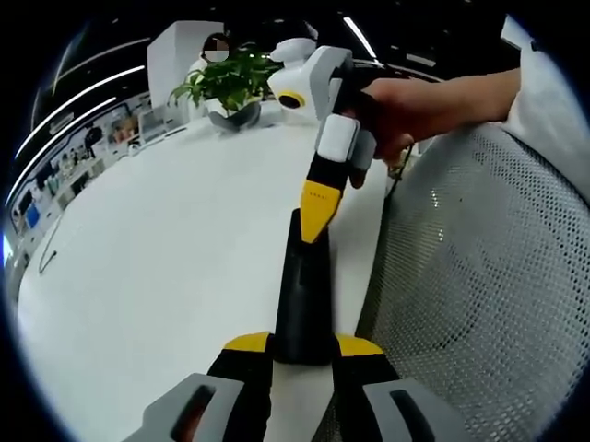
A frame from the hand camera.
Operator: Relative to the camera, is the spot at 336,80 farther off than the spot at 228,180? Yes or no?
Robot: no
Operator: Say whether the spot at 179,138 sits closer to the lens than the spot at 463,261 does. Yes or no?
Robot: no
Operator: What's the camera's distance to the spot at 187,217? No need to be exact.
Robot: I'd say 9 inches.
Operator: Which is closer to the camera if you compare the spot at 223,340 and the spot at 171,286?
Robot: Going with the spot at 223,340.
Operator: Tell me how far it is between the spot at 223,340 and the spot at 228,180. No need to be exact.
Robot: My estimate is 10 inches.
